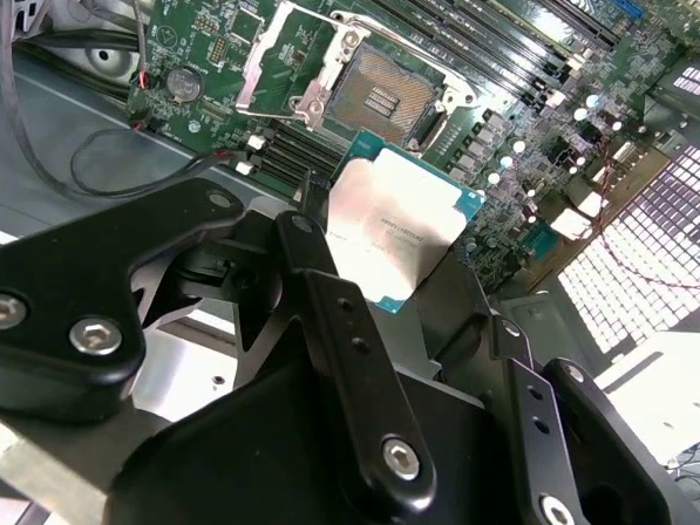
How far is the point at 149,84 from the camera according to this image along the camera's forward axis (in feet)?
0.920

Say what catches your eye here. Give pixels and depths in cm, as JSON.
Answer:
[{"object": "cpu cover", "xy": [287, 62], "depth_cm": 28.1}]

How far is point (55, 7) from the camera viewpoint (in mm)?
279

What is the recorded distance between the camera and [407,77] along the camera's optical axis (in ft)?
0.932

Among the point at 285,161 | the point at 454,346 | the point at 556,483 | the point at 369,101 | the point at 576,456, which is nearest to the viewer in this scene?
the point at 556,483

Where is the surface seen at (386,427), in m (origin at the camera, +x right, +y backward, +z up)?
(0.005, -0.066, -0.023)

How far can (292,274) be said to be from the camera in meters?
0.094

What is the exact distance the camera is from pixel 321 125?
0.302 m

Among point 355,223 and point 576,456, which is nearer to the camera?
point 576,456

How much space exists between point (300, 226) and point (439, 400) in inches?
1.99

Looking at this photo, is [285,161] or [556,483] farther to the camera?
[285,161]

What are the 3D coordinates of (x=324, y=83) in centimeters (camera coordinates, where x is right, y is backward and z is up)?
(-1.6, -28.1, 10.9)

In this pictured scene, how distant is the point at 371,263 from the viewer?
6.11 inches

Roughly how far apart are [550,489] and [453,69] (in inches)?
10.29

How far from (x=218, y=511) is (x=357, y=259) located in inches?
4.19

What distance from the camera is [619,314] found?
0.881 feet

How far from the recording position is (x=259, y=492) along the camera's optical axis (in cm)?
5.7

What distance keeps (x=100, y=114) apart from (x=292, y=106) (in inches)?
4.87
